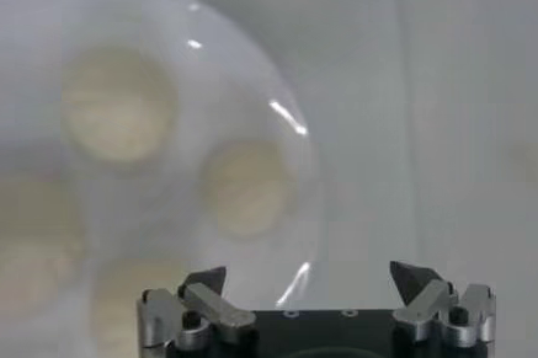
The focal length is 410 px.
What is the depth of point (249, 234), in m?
0.358
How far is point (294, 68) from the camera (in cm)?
41.5
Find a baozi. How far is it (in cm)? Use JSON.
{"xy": [245, 187], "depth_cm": 35.9}
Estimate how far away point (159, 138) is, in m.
0.314
